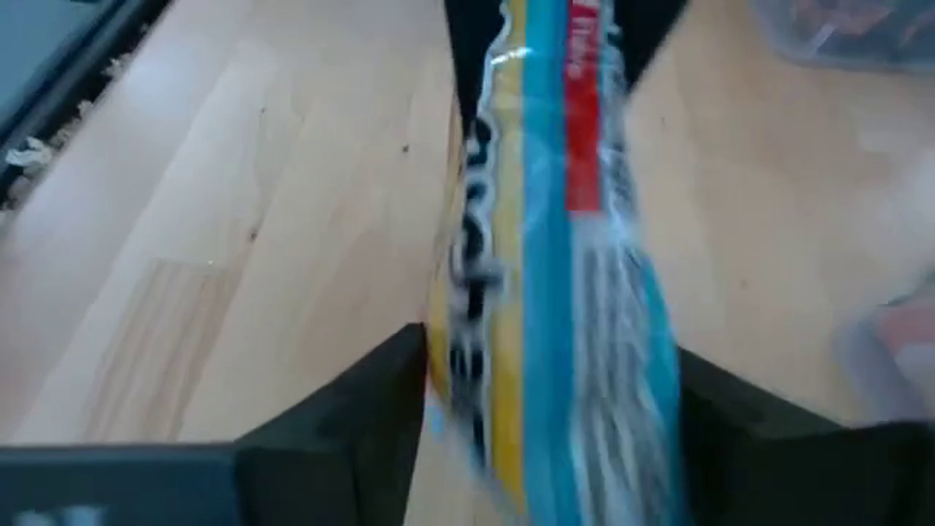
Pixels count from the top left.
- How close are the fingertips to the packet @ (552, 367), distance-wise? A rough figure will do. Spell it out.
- four centimetres
